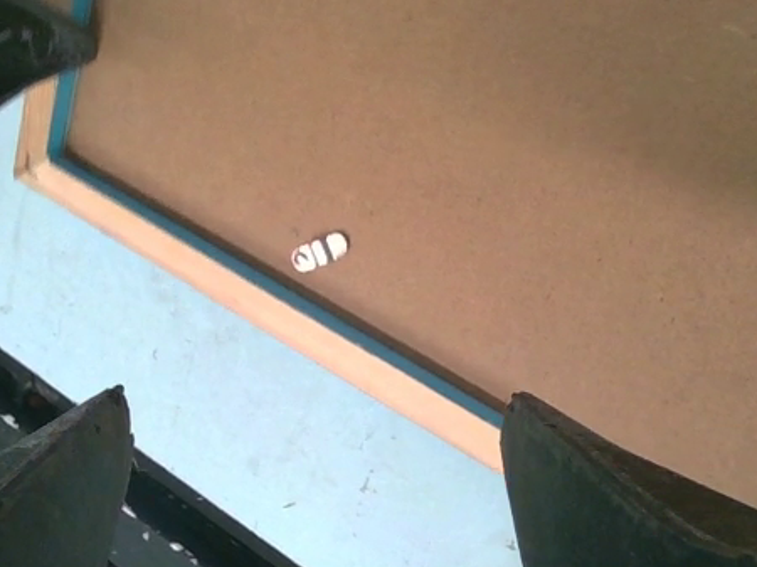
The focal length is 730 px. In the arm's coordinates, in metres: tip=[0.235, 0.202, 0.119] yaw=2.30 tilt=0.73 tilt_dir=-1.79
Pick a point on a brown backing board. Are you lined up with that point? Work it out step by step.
Brown backing board: at (650, 133)
Going straight down, the gripper lands at: (465, 282)
Gap right in the image ≈ 0.050 m
Gap up in the image ≈ 0.050 m
Image right, in the arm's axes = (cos(yaw), sin(yaw)) = (cos(2.30), sin(2.30)) = (-0.666, 0.746)
Image up, in the arm's axes = (-sin(yaw), cos(yaw)) = (-0.746, -0.666)
Move = gap right × image right + gap up × image up = 0.050 × (-0.666, 0.746) + 0.050 × (-0.746, -0.666) = (-0.071, 0.004) m
Goal = tip + move = (0.235, 0.202) + (-0.071, 0.004) = (0.164, 0.206) m
Length of the move = √((-0.071)² + 0.004²) = 0.071 m
Lined up (within 0.02 m)? 0.071 ≥ 0.02, so no
